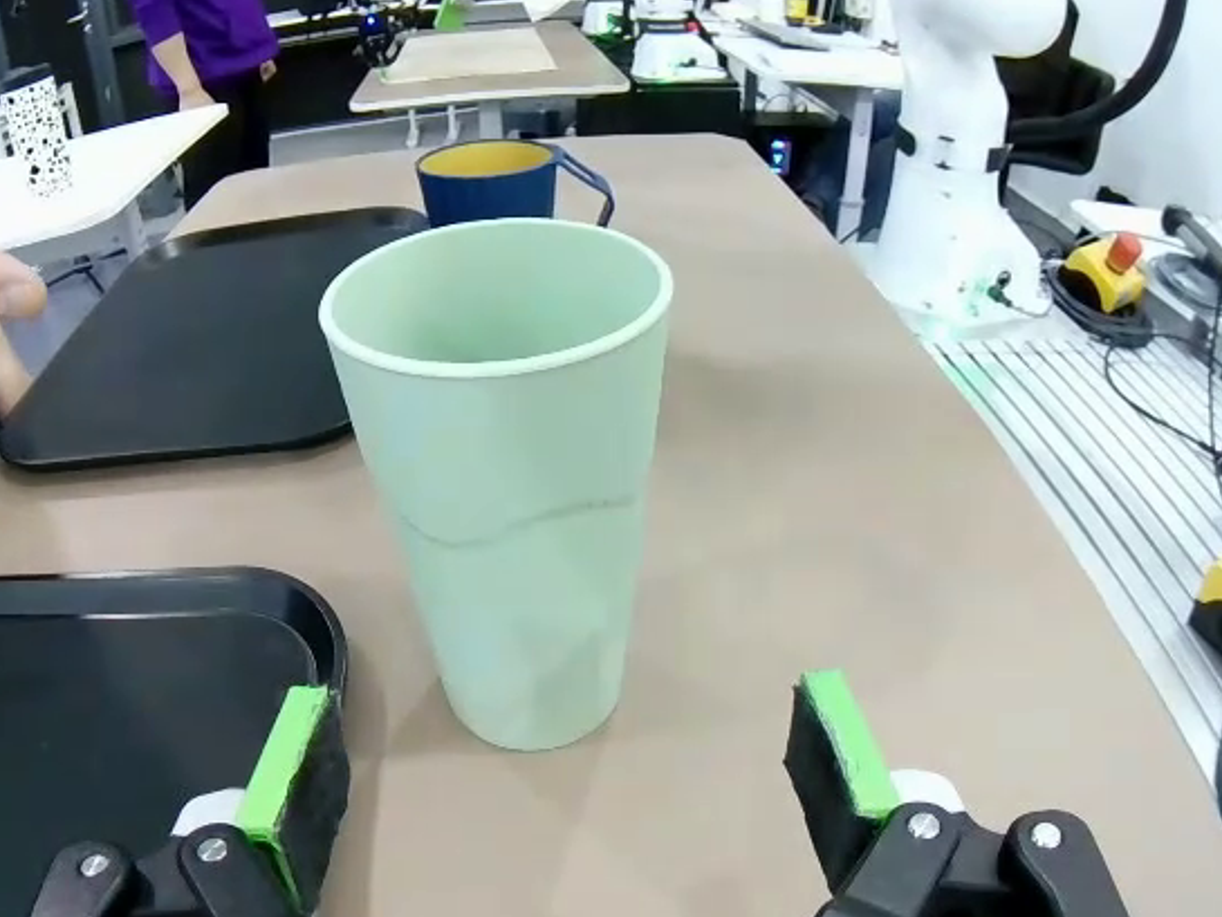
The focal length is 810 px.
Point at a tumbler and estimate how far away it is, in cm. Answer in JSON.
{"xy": [510, 507], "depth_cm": 18.4}
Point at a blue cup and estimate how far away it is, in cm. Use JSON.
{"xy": [501, 180], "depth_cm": 39.6}
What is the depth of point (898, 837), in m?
0.089
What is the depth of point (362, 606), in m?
0.319
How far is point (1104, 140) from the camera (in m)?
2.477
